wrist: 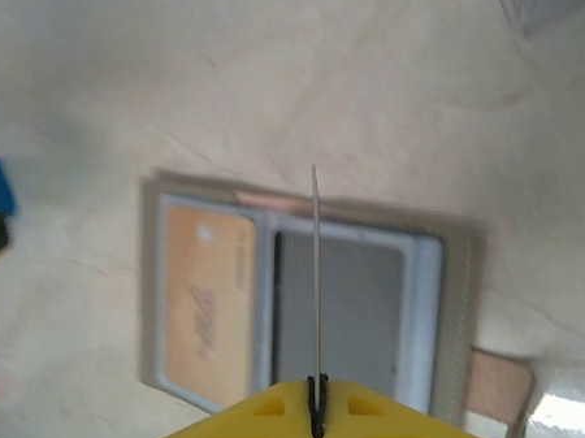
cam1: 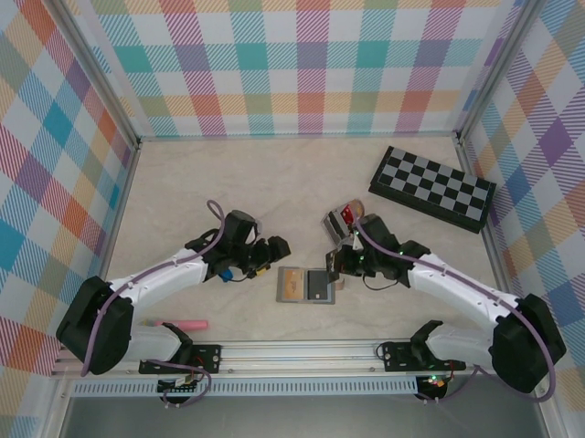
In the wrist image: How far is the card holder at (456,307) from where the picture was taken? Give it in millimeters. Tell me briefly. Maybe 171 mm.
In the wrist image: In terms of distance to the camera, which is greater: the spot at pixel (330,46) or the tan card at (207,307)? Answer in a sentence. The tan card at (207,307), it's more distant.
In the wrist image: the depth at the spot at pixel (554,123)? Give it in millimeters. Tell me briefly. 148 mm, roughly.
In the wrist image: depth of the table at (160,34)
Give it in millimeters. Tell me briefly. Around 238 mm.
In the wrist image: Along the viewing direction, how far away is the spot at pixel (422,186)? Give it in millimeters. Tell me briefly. Roughly 174 mm.
